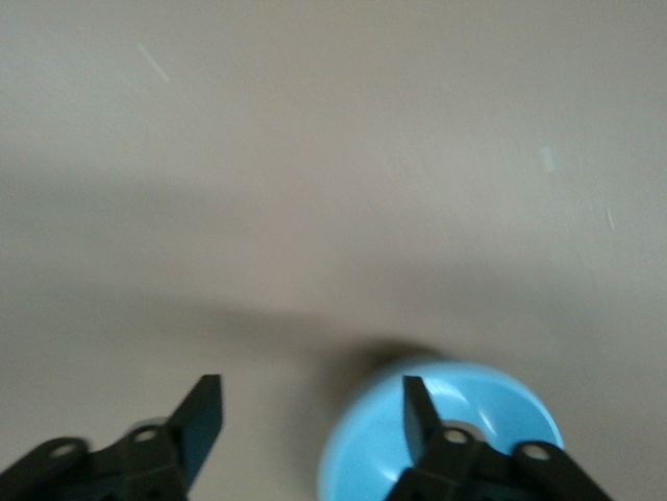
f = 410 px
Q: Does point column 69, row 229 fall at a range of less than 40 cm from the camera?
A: Yes
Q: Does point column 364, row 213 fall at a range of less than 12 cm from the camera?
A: No
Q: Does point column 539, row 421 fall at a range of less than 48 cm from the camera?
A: Yes
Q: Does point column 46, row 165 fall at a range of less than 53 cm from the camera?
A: Yes
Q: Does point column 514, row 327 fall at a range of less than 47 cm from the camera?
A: Yes
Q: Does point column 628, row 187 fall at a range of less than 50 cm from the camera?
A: Yes
